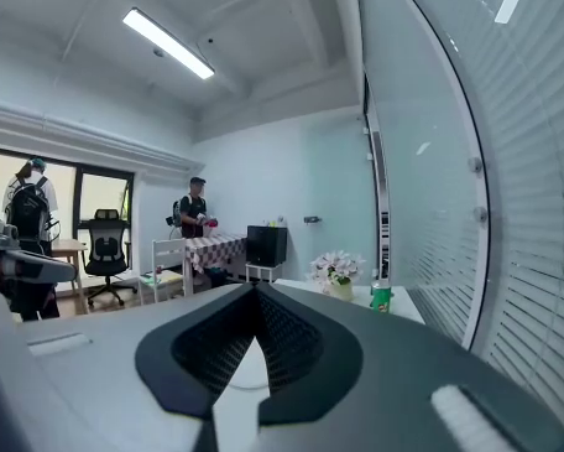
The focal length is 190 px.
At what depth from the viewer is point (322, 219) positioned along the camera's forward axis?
2515 mm

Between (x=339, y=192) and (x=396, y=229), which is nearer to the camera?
(x=396, y=229)

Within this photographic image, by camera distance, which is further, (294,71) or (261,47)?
(294,71)

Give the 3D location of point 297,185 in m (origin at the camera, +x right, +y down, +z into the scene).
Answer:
(0.227, -0.577, 2.604)

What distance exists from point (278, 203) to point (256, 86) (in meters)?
2.270

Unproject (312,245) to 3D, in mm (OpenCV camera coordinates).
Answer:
(418, 276, 2596)

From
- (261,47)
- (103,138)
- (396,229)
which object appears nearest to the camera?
(396,229)

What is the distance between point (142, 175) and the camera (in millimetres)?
2512

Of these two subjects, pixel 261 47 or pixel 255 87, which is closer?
pixel 261 47

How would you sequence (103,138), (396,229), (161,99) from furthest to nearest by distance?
(161,99)
(103,138)
(396,229)

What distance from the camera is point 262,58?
2.240 meters

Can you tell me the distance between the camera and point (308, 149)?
2.506 meters

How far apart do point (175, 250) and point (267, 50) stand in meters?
3.123

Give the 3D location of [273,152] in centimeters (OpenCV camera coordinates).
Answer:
(-11.1, -112.3, 270.8)

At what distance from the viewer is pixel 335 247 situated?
2.478 metres

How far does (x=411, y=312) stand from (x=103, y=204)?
3.668 meters

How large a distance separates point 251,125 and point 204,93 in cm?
125.9

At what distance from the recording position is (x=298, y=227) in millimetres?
2645

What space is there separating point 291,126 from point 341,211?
1.475 meters

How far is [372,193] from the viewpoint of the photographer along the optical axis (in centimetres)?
225.6

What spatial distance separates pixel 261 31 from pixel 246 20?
28.6 centimetres

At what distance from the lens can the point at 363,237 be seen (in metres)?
2.341

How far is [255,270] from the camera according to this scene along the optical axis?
3003 mm
